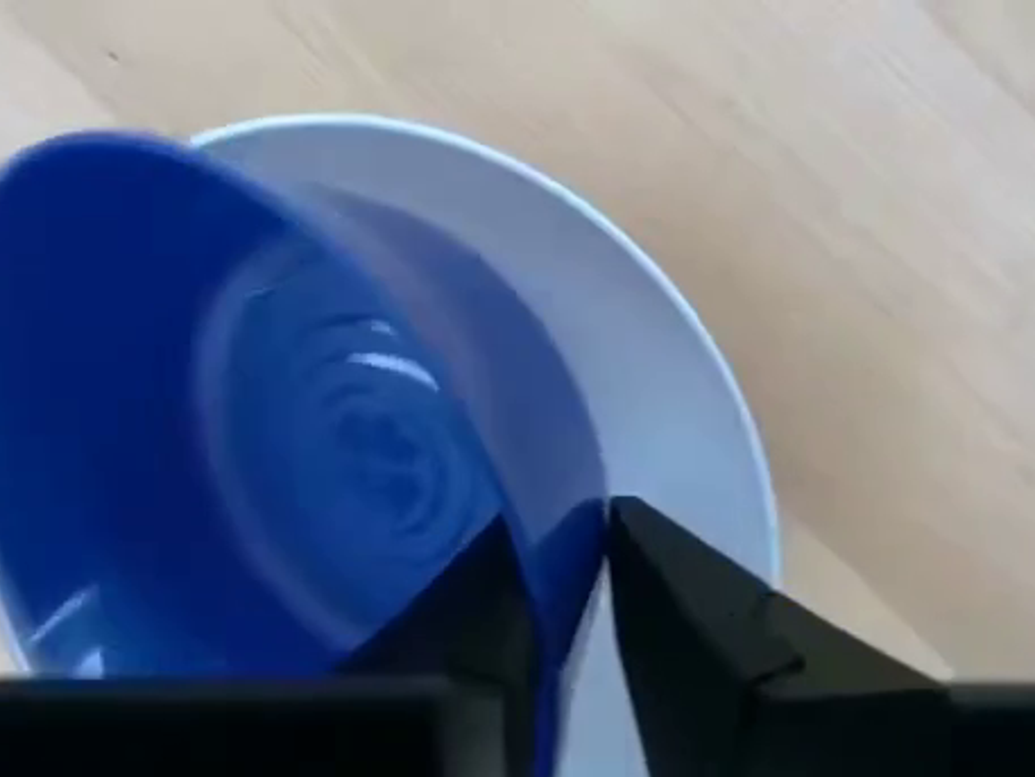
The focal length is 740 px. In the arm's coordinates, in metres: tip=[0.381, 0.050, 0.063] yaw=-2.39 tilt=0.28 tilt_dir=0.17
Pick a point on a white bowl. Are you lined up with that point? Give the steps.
White bowl: at (700, 431)
Going straight down, the gripper lands at: (628, 424)
Gap right in the picture ≈ 0.017 m
Gap up in the picture ≈ -0.001 m
Picture right, in the arm's axes = (cos(yaw), sin(yaw)) = (cos(-2.39), sin(-2.39)) = (-0.731, -0.683)
Picture up, in the arm's axes = (-sin(yaw), cos(yaw)) = (0.683, -0.731)
Move = gap right × picture right + gap up × picture up = 0.017 × (-0.731, -0.683) + (-0.001) × (0.683, -0.731) = (-0.013, -0.011) m
New position = tip + move = (0.381, 0.050) + (-0.013, -0.011) = (0.368, 0.039) m
Distance to move = √((-0.013)² + (-0.011)²) = 0.017 m
Lined up (within 0.02 m)? 0.017 < 0.02, so yes
